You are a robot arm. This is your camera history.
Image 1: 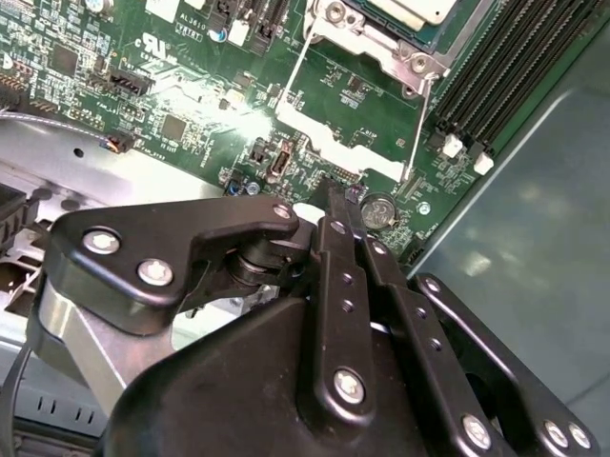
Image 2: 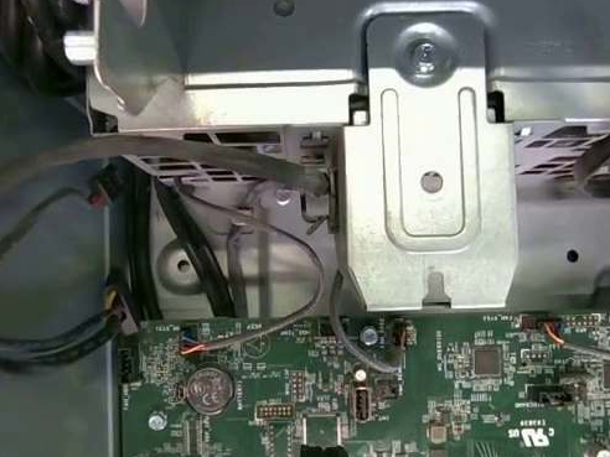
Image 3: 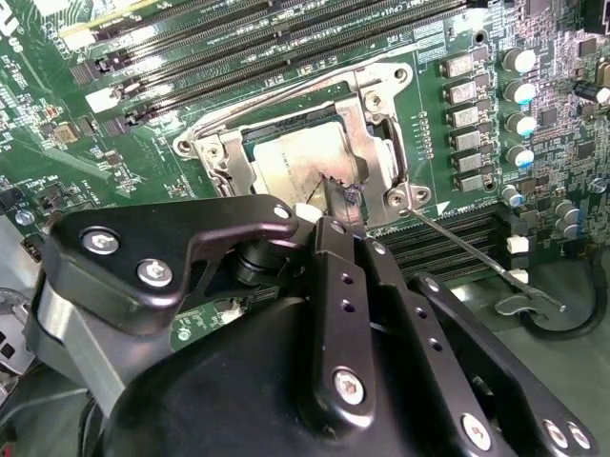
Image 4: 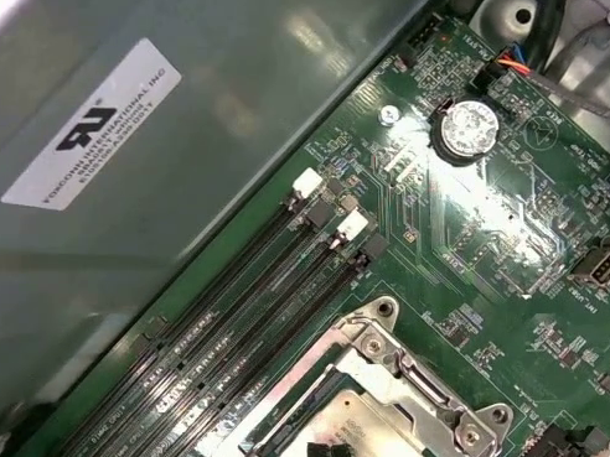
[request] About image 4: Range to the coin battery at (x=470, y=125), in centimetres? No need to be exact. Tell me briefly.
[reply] Maybe 17 cm.
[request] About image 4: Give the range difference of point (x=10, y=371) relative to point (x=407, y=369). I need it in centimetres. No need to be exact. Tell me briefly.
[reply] Just about -4 cm.
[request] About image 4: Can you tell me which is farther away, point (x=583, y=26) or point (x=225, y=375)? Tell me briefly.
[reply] Point (x=583, y=26).
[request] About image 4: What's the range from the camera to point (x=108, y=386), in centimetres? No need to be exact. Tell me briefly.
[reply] I'd estimate 18 cm.
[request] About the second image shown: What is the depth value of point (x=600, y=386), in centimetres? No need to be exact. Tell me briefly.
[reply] 22 cm from the camera.
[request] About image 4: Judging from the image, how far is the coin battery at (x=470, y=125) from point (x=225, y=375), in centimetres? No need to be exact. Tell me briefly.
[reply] ~12 cm
